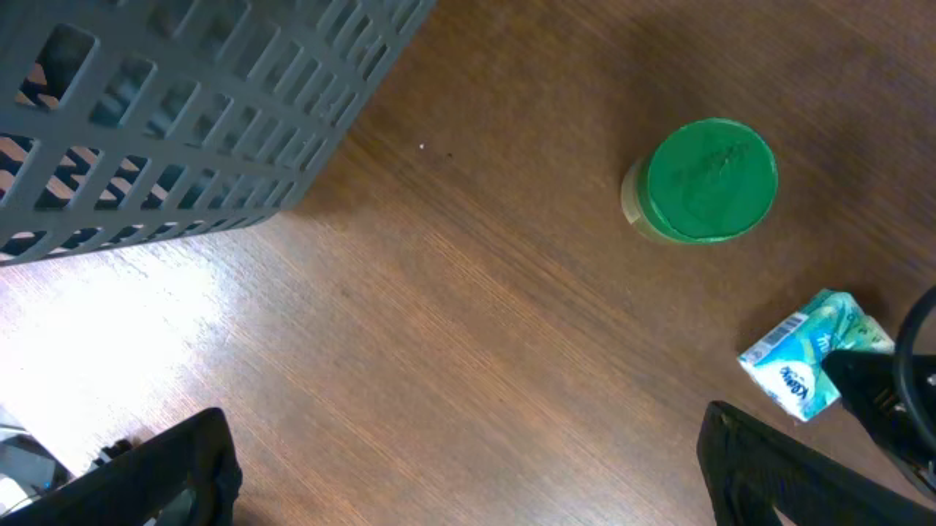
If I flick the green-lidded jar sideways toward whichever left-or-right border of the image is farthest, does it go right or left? Left
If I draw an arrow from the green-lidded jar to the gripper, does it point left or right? Left
